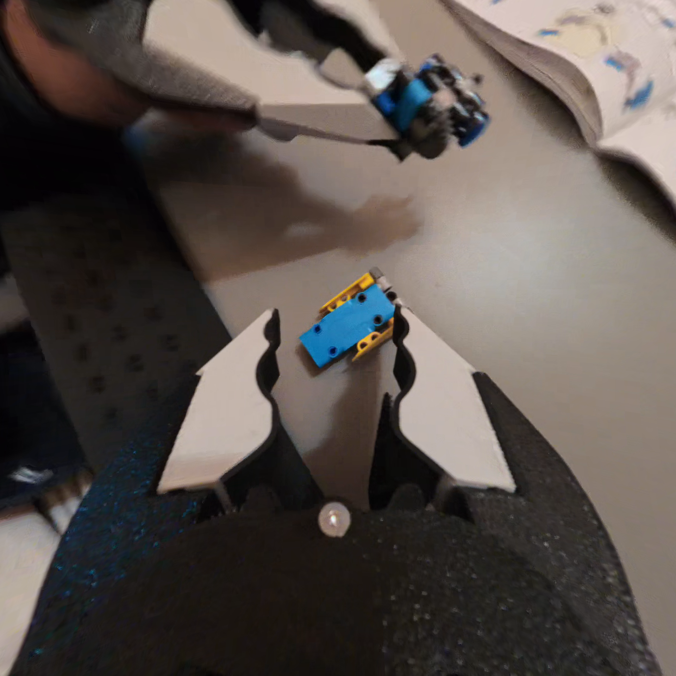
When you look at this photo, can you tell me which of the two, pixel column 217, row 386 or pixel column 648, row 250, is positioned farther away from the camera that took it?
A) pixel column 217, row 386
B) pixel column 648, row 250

B) pixel column 648, row 250

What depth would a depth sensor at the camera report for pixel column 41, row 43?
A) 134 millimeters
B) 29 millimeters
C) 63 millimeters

A) 134 millimeters

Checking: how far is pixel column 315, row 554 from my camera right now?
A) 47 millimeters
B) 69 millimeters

A) 47 millimeters

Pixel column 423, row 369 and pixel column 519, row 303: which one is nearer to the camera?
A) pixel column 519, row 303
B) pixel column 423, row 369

B) pixel column 423, row 369

